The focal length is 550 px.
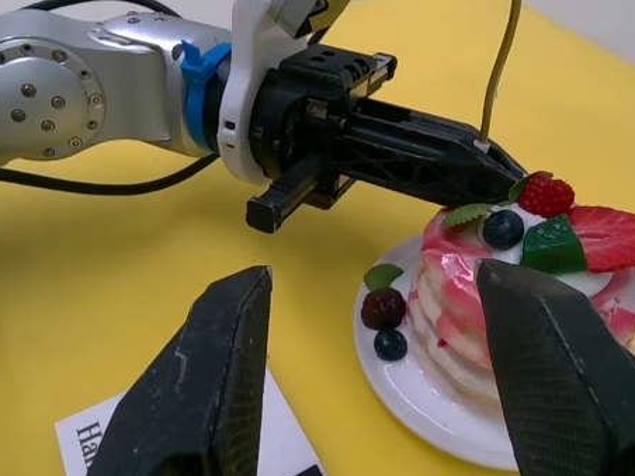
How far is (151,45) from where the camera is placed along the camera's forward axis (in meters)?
0.236

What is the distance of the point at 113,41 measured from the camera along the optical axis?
0.235m

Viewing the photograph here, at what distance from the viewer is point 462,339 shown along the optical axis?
7.99 inches

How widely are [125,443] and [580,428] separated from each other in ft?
0.170

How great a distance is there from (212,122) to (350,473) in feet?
0.510

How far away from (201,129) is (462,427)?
166mm

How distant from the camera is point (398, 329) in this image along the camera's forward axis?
24.1 cm

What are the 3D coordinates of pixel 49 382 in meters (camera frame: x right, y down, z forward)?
(-0.117, 0.063, 0.241)

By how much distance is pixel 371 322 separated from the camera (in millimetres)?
244

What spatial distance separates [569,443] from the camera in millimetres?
66

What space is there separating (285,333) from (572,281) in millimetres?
129

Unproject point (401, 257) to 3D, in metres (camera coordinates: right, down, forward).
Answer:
(0.041, 0.009, 0.272)

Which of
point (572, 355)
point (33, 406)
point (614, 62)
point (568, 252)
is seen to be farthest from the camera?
point (614, 62)

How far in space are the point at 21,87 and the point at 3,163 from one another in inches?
1.83

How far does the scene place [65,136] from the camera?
24.3cm

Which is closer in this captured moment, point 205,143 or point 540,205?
point 540,205

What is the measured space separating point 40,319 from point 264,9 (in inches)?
7.06

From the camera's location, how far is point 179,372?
6.8 centimetres

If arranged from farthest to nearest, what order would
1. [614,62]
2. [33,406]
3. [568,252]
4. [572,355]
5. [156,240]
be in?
[614,62] > [156,240] > [33,406] > [568,252] > [572,355]

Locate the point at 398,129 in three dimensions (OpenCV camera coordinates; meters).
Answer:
(0.032, -0.043, 0.216)

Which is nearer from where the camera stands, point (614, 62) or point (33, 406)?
point (33, 406)

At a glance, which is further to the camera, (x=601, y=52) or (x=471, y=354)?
(x=601, y=52)

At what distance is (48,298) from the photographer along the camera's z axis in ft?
0.892
